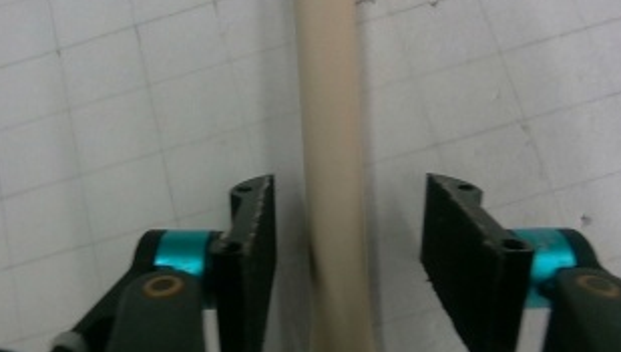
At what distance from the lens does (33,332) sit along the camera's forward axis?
0.369 ft

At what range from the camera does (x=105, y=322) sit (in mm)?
67

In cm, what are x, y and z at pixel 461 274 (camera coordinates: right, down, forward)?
(2.6, 1.7, 7.5)

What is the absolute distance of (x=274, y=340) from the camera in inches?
4.25

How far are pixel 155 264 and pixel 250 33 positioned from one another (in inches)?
3.00

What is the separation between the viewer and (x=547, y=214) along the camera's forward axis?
0.110 meters

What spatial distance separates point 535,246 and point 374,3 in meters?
0.082

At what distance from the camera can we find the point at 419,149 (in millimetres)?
115

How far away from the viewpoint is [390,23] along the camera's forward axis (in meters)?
0.123

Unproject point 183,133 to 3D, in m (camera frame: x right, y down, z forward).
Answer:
(-0.035, -0.012, 0.120)

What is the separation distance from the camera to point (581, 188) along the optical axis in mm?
110

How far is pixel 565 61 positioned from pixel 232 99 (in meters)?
0.090

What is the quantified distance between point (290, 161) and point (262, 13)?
0.044 meters

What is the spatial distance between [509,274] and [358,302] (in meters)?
0.033

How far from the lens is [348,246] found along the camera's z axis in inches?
3.53

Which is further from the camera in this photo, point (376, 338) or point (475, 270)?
point (376, 338)

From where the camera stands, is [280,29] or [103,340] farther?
[280,29]

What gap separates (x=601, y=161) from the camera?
0.366 ft

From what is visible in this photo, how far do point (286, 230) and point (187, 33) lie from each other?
0.064 m

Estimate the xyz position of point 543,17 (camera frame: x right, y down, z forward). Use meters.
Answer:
(0.063, -0.043, 0.120)

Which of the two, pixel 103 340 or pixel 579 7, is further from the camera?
pixel 579 7
